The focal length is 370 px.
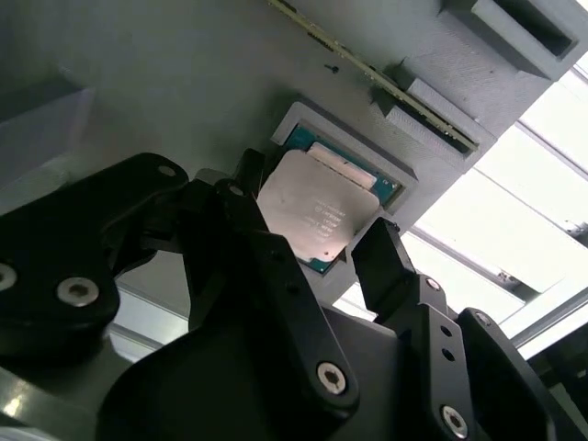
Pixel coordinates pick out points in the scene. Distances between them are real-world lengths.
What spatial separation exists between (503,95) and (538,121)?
0.03 metres

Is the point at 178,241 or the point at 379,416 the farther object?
the point at 178,241

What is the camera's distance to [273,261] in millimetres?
85

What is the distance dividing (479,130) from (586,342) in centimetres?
145.7

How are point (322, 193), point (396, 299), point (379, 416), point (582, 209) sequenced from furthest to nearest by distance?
1. point (582, 209)
2. point (322, 193)
3. point (396, 299)
4. point (379, 416)

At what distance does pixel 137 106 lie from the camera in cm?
14.2

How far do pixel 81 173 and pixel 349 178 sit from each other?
4.61 inches

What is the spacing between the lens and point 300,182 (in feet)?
0.46

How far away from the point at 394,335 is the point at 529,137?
10.8cm

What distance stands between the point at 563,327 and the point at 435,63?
0.17 m

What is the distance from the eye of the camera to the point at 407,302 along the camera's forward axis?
0.11 meters

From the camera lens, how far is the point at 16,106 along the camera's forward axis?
113 millimetres

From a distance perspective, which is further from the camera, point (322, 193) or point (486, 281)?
point (486, 281)

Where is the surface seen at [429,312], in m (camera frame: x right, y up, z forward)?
(0.037, -0.026, 0.098)

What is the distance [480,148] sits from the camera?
0.384 ft

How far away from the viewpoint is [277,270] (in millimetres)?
83

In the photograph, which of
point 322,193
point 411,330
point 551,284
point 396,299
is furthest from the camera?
point 551,284

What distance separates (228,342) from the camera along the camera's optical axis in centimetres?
7.1

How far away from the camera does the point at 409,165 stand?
0.15 metres

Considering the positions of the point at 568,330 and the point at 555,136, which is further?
the point at 568,330

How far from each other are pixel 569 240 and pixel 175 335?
21.8 centimetres

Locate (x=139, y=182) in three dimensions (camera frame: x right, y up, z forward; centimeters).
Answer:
(-4.0, 0.9, 9.5)

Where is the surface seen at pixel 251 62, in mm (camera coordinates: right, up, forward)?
(-15, 56, 131)
